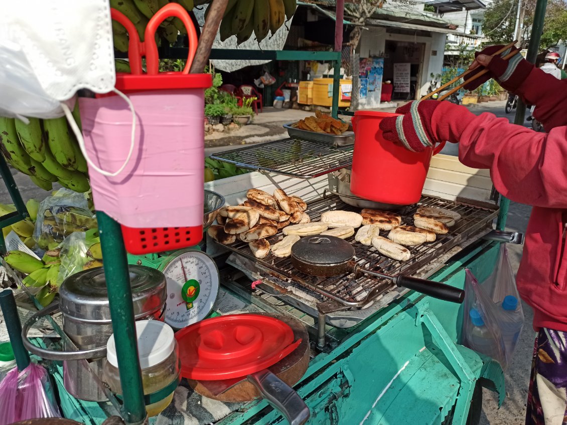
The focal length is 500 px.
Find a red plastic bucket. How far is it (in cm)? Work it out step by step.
Location: (385, 163)
Edges: (352, 118), (414, 203)
Size in the image = √((414 - 352)² + (203 - 118)²) = 105 px
Real size ≈ 23.9 cm
Depth = focal length · real size / size in the image = 500 · 23.9 / 105 = 113.8 cm
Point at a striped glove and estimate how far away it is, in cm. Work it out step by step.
Location: (426, 124)
Edges: (382, 131), (474, 116)
Size in the image = √((474 - 382)² + (131 - 116)²) = 93 px
Real size ≈ 18.0 cm
Depth = focal length · real size / size in the image = 500 · 18.0 / 93 = 96.8 cm
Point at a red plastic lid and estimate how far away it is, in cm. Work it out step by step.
Location: (233, 346)
Edges: (179, 355), (300, 339)
Size in the image = √((300 - 179)² + (355 - 339)²) = 122 px
Real size ≈ 20.4 cm
Depth = focal length · real size / size in the image = 500 · 20.4 / 122 = 83.6 cm
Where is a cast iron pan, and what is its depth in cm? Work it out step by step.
Location: (342, 263)
Edges: (291, 247), (463, 297)
Size in the image = √((463 - 291)² + (297 - 247)²) = 179 px
Real size ≈ 37.5 cm
Depth = focal length · real size / size in the image = 500 · 37.5 / 179 = 104.7 cm
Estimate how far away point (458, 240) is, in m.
1.271
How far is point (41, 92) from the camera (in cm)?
51.0
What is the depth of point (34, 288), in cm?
107.1
